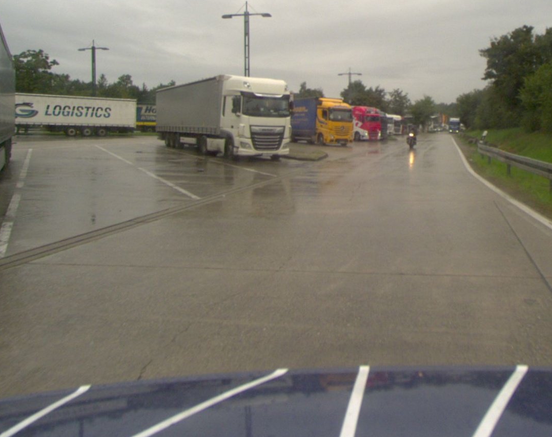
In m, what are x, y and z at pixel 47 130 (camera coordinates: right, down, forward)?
(-20.95, -8.71, 48.61)

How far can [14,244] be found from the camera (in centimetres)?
810

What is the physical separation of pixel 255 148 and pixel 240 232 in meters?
13.4

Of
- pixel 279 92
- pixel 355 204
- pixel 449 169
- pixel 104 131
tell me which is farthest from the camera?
pixel 104 131

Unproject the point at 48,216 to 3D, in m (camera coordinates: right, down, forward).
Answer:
(-4.20, -0.14, 10.15)

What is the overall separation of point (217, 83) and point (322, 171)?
864cm

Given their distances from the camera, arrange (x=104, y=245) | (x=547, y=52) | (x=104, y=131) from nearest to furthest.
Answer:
(x=104, y=245), (x=547, y=52), (x=104, y=131)

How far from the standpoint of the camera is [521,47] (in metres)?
31.1

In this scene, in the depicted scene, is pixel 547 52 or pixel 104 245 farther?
pixel 547 52

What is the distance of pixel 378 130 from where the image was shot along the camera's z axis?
169 feet

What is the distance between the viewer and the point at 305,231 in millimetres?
7864

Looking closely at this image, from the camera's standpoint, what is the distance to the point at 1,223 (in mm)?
9592

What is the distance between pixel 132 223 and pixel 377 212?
14.9ft

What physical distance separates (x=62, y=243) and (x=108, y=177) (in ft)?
28.5

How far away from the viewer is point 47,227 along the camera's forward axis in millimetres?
9163

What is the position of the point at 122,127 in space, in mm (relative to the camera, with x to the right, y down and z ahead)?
(-15331, -9719, 51665)

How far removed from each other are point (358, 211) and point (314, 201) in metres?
2.05

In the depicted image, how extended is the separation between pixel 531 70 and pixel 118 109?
39849 mm

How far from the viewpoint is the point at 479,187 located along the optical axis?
36.4ft

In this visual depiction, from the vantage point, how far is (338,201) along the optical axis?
10540 mm

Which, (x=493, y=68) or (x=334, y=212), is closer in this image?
(x=334, y=212)

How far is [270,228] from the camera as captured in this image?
26.9ft
